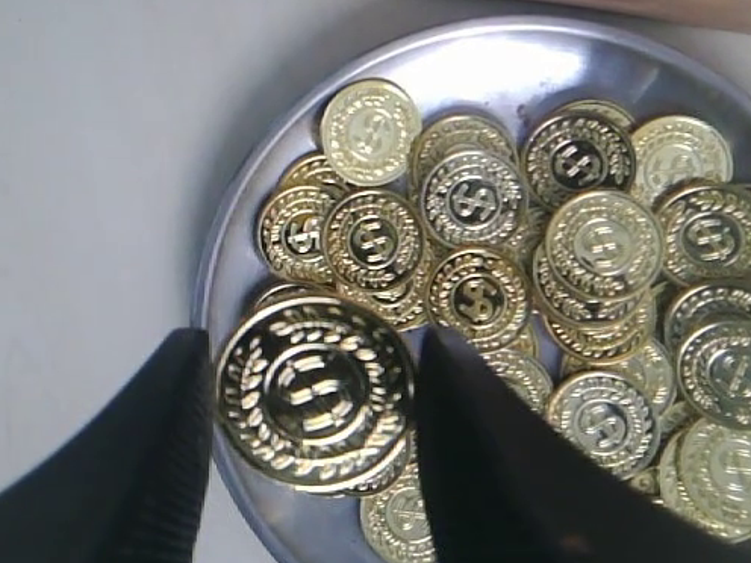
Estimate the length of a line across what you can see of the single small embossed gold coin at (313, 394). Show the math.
Physical span ≈ 3.4 cm
Edges: (312, 491), (316, 296)
Apparent span = sqrt((316 - 312)^2 + (491 - 296)^2) = 195 px
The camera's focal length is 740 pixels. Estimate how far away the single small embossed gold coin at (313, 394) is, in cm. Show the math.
Distance = focal length * physical span / apparent span = 740 * 3.4 / 195 = 12.9 cm
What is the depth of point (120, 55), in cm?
26.4
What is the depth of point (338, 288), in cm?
24.6
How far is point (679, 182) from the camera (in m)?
0.236
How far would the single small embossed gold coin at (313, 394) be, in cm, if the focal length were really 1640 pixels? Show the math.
Distance = focal length * physical span / apparent span = 1640 * 3.4 / 195 = 28.6 cm
